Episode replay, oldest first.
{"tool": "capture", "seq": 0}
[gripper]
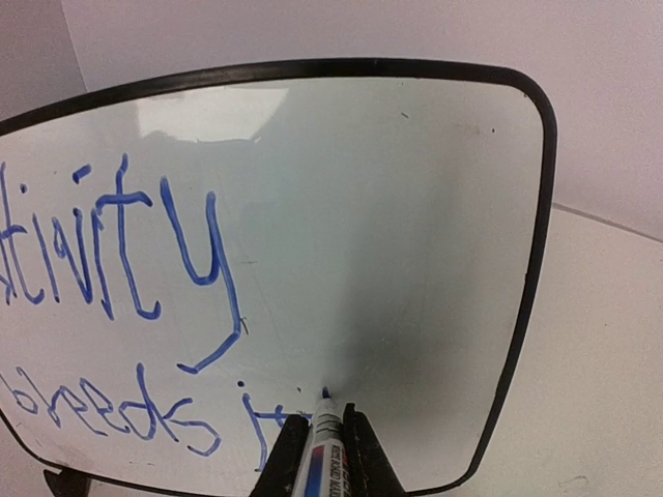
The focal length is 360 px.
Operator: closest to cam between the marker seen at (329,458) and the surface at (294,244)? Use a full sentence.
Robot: Between the marker seen at (329,458) and the surface at (294,244), the one more in the foreground is the marker seen at (329,458).
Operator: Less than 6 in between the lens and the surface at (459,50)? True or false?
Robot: False
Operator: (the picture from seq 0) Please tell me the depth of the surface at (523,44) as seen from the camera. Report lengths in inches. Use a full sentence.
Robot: The estimated depth of the surface at (523,44) from the camera is 11.6 in.
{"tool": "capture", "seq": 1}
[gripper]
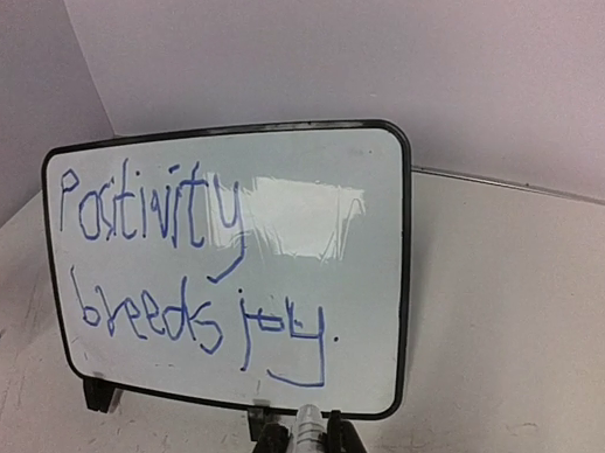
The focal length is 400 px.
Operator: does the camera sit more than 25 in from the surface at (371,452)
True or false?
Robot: False
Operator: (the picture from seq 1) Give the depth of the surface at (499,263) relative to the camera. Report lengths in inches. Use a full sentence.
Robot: The surface at (499,263) appears at a camera distance of 15.3 in.
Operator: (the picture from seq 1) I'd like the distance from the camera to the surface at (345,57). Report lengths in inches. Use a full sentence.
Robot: The photo places the surface at (345,57) at a depth of 19.8 in.
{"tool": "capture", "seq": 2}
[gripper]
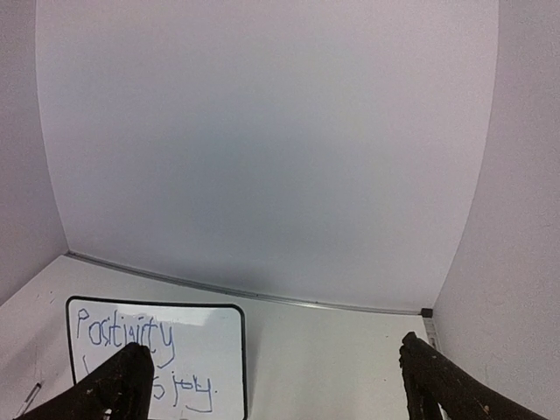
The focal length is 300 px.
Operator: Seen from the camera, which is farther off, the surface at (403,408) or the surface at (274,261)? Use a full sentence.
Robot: From the camera's viewpoint, the farther of the surface at (403,408) and the surface at (274,261) is the surface at (274,261).
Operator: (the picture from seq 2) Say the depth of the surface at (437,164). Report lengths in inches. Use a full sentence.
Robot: Relative to the camera, the surface at (437,164) sits at a depth of 20.8 in.
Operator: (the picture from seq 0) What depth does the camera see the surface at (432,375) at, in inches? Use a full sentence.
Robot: The distance from the camera to the surface at (432,375) is 5.4 in.
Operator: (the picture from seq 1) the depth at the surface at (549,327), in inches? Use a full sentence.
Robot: The distance between the lens and the surface at (549,327) is 12.5 in.
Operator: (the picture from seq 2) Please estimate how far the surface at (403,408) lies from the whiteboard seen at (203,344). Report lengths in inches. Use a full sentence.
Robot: The straight-line distance between the surface at (403,408) and the whiteboard seen at (203,344) is 15.3 in.
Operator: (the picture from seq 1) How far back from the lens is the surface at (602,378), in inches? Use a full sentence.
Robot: The photo places the surface at (602,378) at a depth of 10.5 in.
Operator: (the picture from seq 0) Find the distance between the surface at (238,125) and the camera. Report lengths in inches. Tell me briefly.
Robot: The surface at (238,125) sits 4.1 in from the camera.
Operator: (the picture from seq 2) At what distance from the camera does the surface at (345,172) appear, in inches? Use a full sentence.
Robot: The surface at (345,172) appears at a camera distance of 22.9 in.
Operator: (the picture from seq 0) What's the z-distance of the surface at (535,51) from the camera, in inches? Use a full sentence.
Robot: Along the camera's viewing axis, the surface at (535,51) is 11.6 in out.
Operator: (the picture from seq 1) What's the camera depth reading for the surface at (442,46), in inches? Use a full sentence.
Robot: The distance between the lens and the surface at (442,46) is 17.0 in.
